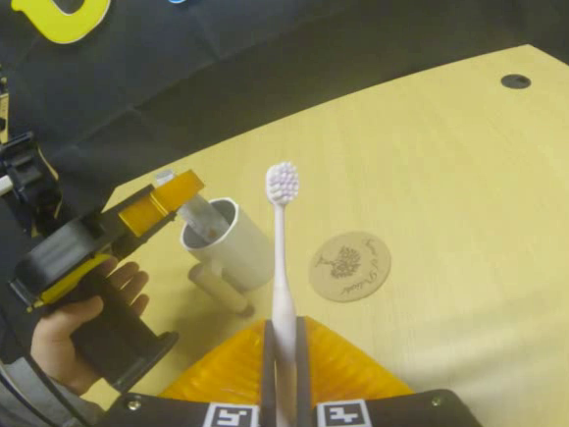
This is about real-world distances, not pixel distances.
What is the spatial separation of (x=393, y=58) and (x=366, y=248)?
0.443 m

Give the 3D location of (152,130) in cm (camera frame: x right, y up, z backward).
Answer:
(-33.5, 23.5, -72.5)

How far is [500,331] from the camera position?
0.650ft

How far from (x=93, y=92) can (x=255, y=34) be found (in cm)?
45.2

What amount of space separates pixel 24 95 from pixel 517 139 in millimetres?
1168

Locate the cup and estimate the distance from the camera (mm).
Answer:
(233, 244), 298 mm

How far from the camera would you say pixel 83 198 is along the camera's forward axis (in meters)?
0.983

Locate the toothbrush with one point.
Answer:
(282,259)

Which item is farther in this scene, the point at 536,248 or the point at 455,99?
the point at 455,99

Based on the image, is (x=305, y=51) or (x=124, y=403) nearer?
(x=124, y=403)

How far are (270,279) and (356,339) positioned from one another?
0.127 m

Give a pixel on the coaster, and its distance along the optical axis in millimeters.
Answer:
(350, 266), 309 millimeters

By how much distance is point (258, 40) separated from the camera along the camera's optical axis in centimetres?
52.1

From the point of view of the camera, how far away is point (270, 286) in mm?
340

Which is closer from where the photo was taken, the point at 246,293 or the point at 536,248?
the point at 536,248

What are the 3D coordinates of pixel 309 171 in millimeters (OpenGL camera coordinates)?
(38, 72, -473)

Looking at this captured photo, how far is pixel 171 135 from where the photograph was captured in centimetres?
73.5

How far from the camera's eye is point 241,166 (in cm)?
57.3

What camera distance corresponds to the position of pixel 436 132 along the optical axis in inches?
15.92

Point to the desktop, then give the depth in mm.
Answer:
(538, 240), 232 mm

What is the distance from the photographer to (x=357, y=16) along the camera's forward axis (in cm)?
45.2
